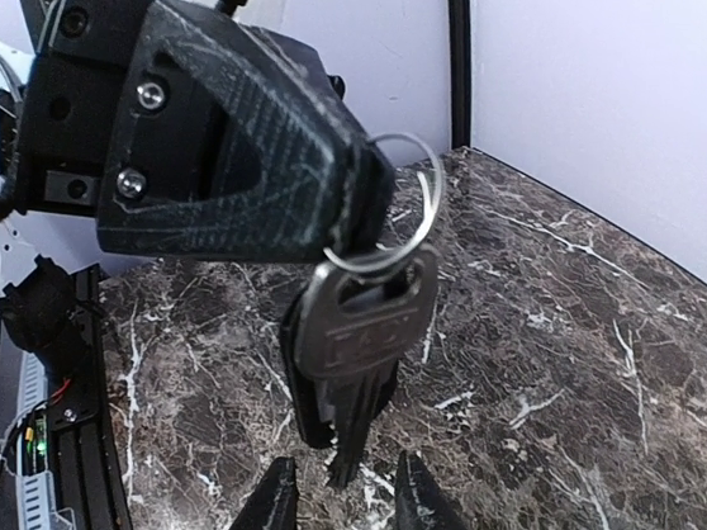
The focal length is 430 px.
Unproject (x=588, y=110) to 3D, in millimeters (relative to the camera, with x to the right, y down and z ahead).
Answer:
(359, -231, 566)

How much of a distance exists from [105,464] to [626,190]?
0.753 metres

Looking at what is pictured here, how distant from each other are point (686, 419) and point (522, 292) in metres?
0.241

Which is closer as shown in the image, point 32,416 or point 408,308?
point 408,308

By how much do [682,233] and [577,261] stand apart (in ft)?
0.582

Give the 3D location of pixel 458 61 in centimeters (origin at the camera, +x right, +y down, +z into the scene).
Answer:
(20.1, -38.5, 74.8)

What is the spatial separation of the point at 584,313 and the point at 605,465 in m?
0.190

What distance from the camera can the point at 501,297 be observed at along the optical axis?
486 millimetres

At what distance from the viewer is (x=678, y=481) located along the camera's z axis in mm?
278

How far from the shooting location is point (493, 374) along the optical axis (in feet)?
1.329

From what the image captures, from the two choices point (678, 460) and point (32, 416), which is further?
point (32, 416)

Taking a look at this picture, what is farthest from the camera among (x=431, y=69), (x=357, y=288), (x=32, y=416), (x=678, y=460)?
(x=431, y=69)

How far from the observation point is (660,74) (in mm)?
433

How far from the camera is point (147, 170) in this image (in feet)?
0.305

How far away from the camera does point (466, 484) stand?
32.1 cm

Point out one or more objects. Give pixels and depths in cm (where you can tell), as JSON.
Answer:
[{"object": "keyring", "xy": [388, 258]}, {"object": "keys", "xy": [359, 331], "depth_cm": 6.1}]

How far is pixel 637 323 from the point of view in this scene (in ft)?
1.395

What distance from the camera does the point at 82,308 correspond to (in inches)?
20.44
